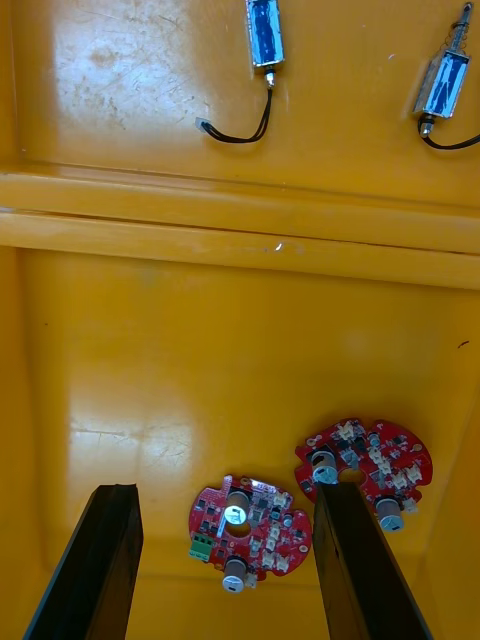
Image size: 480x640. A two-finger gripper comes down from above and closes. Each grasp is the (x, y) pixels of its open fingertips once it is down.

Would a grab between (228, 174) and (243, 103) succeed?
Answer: Yes

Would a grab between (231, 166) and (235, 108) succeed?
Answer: Yes

